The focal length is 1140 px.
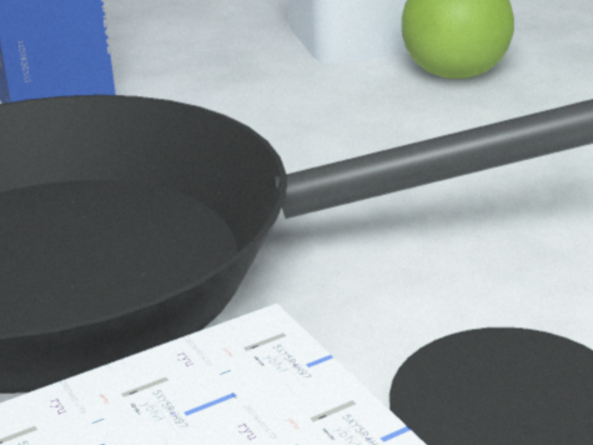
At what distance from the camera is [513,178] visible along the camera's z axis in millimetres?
641

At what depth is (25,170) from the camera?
65.0 cm

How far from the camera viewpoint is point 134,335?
47.8 cm

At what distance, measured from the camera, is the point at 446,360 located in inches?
19.29

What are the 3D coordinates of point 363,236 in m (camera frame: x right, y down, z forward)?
(0.035, 0.007, 0.592)

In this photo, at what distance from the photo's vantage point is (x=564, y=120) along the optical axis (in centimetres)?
54.6

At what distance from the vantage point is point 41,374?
479 mm

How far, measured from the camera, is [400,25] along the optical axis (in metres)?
0.80

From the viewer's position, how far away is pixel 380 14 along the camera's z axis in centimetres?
79.2

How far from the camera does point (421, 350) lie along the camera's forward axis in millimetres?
497

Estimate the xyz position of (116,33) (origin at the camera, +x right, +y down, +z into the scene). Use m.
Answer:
(-0.137, -0.144, 0.875)
